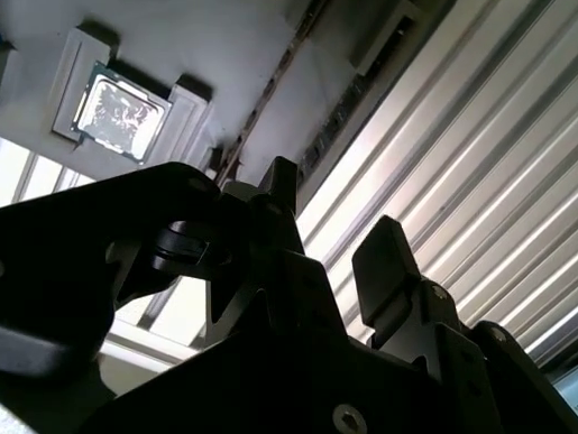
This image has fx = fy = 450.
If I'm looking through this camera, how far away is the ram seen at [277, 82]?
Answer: 216 mm
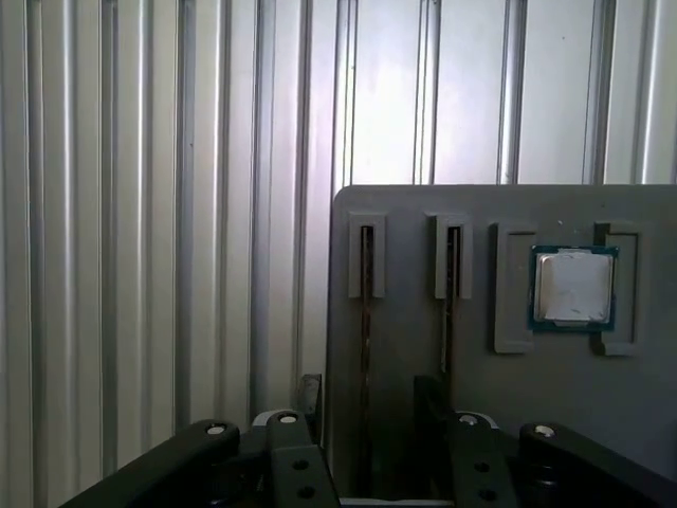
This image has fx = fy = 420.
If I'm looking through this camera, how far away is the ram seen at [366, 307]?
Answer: 193 mm
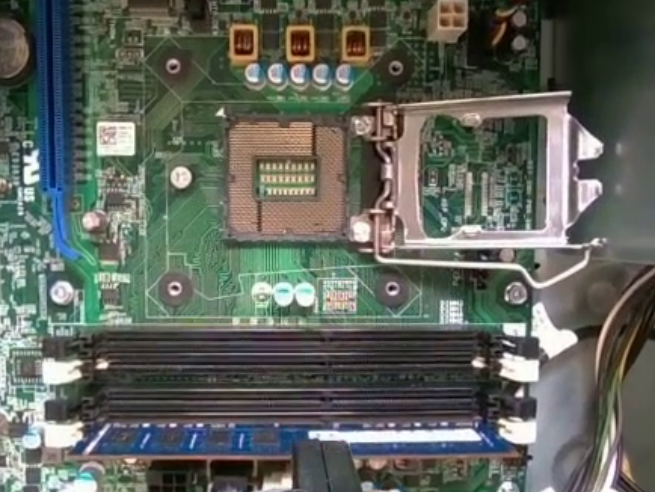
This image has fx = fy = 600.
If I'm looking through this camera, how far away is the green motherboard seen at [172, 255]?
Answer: 203 mm
